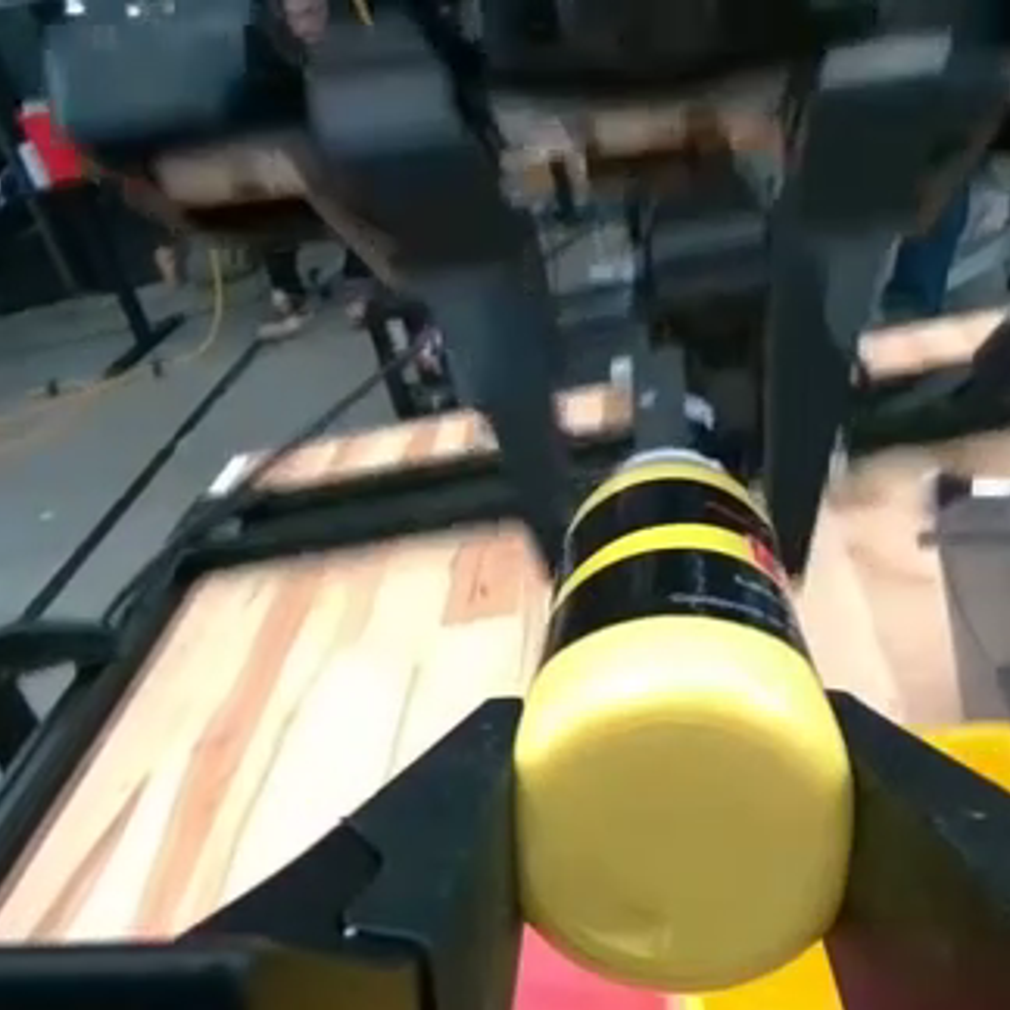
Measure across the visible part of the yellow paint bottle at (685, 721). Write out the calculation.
Real size ≈ 2.8 cm
Edge pixels: (522, 721), (833, 721)
Apparent size = 833 - 522 = 311 px
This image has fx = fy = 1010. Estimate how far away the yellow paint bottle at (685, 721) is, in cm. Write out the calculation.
Depth = focal length × real size / apparent size = 1010 × 2.8 / 311 = 9.1 cm
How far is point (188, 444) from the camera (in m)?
3.35
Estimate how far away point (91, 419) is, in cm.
389.1
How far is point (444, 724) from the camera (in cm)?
48.1
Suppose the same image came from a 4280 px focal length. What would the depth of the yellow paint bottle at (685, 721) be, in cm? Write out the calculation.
Depth = focal length × real size / apparent size = 4280 × 2.8 / 311 = 38.5 cm
